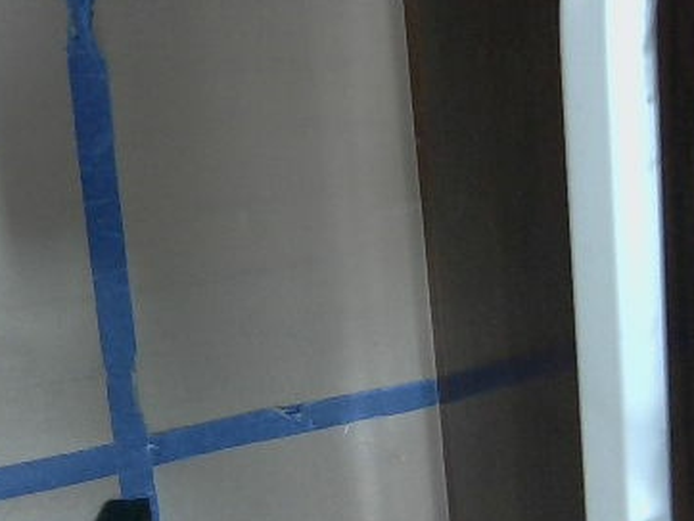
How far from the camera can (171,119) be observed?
0.255m

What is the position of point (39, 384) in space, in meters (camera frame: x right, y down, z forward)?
(-0.089, 0.035, 0.260)

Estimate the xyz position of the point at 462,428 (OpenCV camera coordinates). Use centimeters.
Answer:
(3.6, 5.2, 28.2)

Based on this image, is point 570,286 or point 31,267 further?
point 31,267

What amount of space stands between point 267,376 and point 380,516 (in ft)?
0.214

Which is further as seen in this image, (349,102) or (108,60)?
(349,102)

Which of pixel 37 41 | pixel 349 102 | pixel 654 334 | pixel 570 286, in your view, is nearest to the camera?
pixel 654 334

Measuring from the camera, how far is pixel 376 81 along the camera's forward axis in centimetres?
27.2

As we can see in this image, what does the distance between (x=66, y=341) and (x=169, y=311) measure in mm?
30

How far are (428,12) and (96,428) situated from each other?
0.156 m

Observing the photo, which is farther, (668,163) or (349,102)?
(349,102)

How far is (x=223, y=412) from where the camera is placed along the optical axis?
0.916ft

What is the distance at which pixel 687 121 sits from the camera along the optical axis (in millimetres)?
146

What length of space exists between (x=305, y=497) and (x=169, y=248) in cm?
9.4

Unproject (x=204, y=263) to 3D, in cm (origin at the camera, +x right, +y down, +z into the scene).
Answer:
(-4.3, 0.1, 26.7)

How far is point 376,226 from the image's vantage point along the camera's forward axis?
0.282 m

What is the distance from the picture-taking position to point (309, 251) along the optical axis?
0.908 feet

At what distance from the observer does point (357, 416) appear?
29.4 centimetres

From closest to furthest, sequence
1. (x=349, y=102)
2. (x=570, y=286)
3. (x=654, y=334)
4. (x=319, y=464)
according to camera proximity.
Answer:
(x=654, y=334) < (x=570, y=286) < (x=349, y=102) < (x=319, y=464)

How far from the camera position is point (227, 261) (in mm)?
269

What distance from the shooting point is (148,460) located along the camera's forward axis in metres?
0.275

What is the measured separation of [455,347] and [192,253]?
8.5 cm

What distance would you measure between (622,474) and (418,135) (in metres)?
0.158
